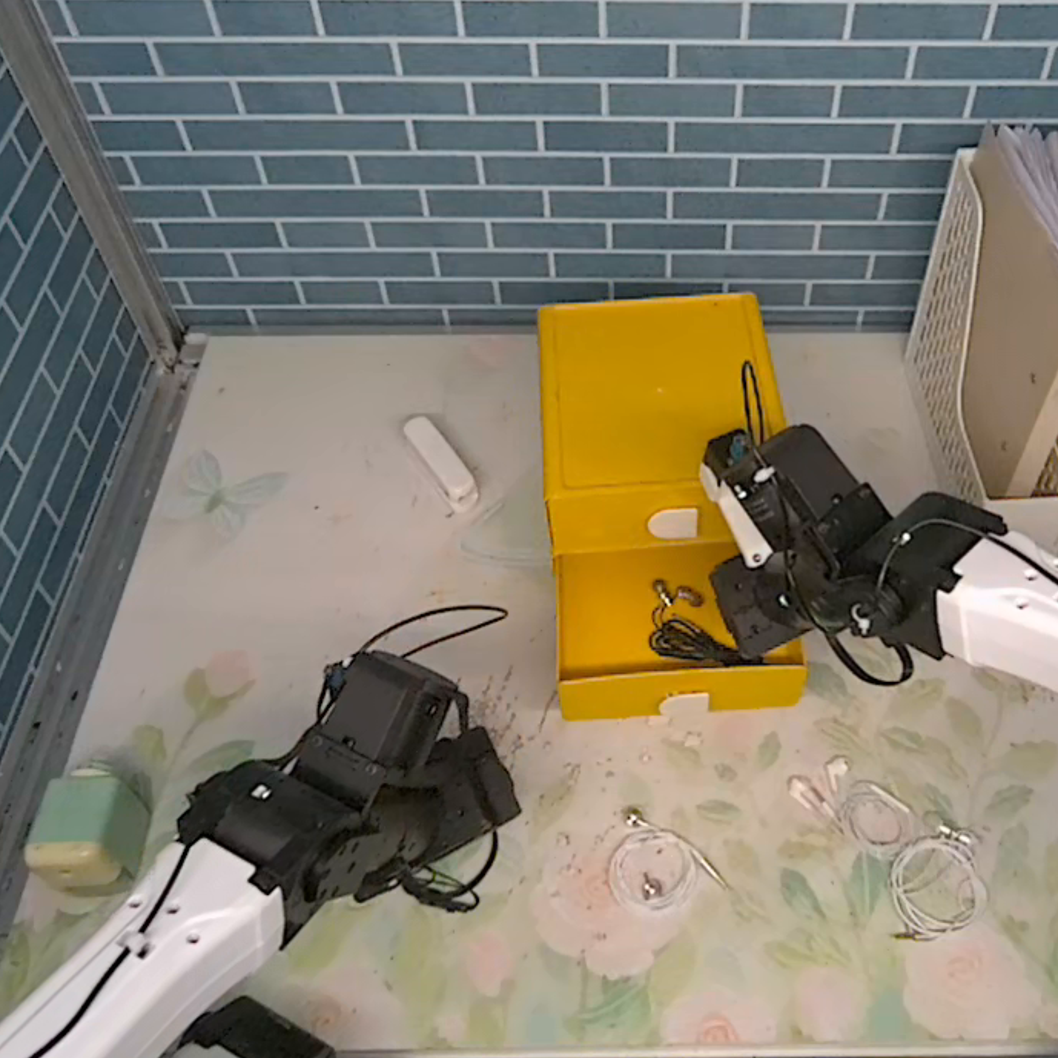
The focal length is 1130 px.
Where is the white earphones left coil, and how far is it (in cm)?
(650, 865), 86.9 cm
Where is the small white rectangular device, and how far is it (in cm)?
(449, 467), 108.4 cm
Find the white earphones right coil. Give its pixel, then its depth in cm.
(935, 885), 85.6 cm
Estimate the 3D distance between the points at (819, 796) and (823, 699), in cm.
8.8
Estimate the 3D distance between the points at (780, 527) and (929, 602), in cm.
11.5
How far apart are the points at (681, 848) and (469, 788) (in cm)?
21.3
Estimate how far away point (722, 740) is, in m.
0.939
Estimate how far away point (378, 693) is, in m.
0.637
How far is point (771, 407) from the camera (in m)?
0.881
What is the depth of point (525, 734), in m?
0.941
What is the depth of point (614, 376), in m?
0.895
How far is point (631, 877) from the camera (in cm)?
86.5
